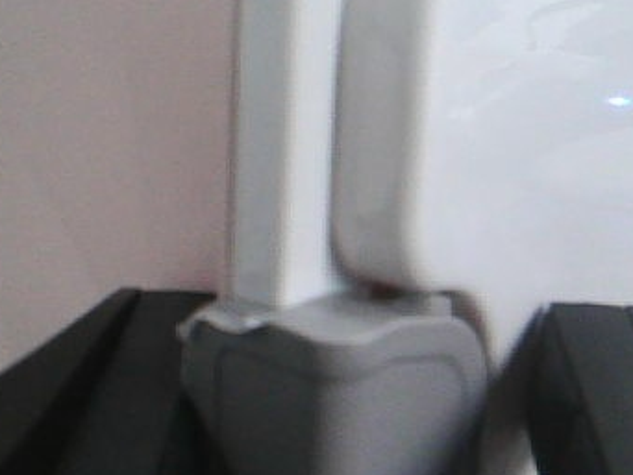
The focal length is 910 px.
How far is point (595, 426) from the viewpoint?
0.085m

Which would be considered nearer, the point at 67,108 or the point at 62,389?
the point at 62,389

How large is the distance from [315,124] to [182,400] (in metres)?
0.030

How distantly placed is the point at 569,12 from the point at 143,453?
0.065m

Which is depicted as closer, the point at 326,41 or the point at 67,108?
the point at 326,41

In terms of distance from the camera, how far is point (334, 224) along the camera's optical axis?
94mm

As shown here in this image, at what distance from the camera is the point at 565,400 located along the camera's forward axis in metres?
0.095

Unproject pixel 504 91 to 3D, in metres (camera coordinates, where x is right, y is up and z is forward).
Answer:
(0.020, 0.016, 0.097)

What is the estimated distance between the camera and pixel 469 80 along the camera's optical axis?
0.093 metres

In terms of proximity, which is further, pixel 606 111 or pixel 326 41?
pixel 606 111

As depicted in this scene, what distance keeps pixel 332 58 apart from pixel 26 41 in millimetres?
47

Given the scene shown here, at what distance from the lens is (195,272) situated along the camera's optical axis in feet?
0.344

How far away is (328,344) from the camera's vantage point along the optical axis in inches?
3.32

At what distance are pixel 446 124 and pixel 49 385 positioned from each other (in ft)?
0.151

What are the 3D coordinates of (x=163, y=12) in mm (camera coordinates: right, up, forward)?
(-16, 24, 98)

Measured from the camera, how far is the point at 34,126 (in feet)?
0.394

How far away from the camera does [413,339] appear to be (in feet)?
0.300

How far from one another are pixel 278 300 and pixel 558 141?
4.0cm

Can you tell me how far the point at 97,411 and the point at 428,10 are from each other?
50 millimetres

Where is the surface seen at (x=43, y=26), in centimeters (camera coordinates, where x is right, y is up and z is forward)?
(-3.4, 2.6, 11.3)

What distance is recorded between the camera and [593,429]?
8.5 centimetres
